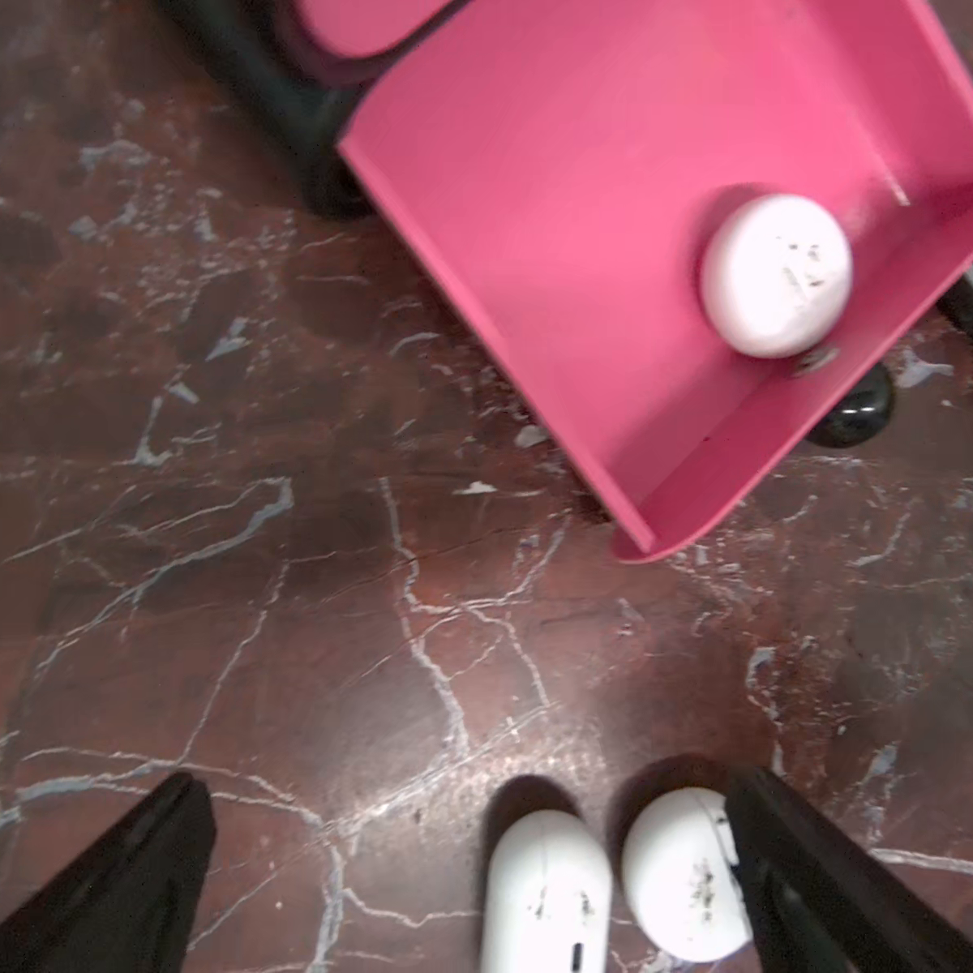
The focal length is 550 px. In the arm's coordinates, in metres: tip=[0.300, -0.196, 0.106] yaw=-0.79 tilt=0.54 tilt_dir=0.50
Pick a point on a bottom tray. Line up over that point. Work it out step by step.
Bottom tray: at (576, 210)
Going straight down, the gripper lands at: (424, 655)
Offset right in the picture ~ 0.050 m
Offset up in the picture ~ 0.140 m
Picture right, in the arm's axes = (cos(yaw), sin(yaw)) = (cos(-0.79), sin(-0.79)) = (0.704, -0.710)
Picture up, in the arm's axes = (-sin(yaw), cos(yaw)) = (0.710, 0.704)
Move = offset right * picture right + offset up * picture up = 0.050 * (0.704, -0.710) + 0.140 * (0.710, 0.704) = (0.135, 0.063) m
Goal = tip + move = (0.300, -0.196) + (0.135, 0.063) = (0.435, -0.133) m
Length of the move = sqrt(0.135**2 + 0.063**2) = 0.149 m
Already lined up (within 0.02 m)? 0.149 >= 0.02, so no
